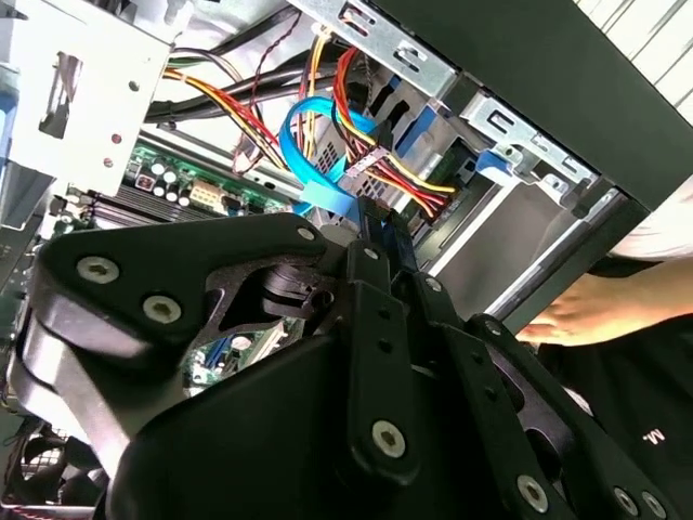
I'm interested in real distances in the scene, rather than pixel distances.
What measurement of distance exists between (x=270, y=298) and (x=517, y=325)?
0.18 meters

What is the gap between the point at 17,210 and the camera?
0.17m

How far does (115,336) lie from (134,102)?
10.2cm

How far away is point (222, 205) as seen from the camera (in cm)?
32.4

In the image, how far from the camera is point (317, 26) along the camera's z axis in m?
0.21

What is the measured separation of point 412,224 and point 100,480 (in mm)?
320

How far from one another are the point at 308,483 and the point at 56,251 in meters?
0.05

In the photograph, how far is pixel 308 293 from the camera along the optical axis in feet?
0.37

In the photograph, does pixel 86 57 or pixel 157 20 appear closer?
pixel 86 57

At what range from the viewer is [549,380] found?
0.357ft

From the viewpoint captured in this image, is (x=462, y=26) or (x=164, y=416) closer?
(x=164, y=416)

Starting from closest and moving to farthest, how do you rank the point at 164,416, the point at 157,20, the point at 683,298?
the point at 164,416, the point at 157,20, the point at 683,298

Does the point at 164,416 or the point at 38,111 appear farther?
the point at 38,111

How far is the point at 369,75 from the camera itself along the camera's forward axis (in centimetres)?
24.1

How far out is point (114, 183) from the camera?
155 mm

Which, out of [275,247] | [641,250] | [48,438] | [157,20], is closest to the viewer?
[275,247]

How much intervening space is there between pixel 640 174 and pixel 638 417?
1.708ft

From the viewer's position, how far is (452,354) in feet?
0.30

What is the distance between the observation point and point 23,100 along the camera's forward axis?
13.2cm

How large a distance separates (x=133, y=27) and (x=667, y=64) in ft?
1.37

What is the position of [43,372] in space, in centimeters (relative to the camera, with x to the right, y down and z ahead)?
(-5.1, 1.9, 7.2)

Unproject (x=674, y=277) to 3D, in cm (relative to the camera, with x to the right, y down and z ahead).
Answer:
(36.5, 2.2, 47.0)

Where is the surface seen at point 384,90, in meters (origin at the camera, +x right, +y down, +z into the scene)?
(0.025, -0.104, 0.264)
